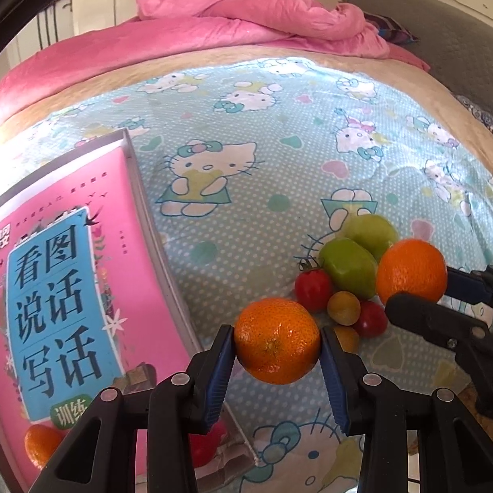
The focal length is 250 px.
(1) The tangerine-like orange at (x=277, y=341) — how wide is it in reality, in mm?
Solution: Best guess: 38 millimetres.
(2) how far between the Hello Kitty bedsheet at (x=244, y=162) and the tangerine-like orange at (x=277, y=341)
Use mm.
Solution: About 198 millimetres, straight-line.
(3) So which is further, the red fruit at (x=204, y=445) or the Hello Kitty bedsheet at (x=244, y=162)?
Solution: The Hello Kitty bedsheet is further away.
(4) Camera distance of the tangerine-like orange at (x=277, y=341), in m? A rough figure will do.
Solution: It's about 0.10 metres away.
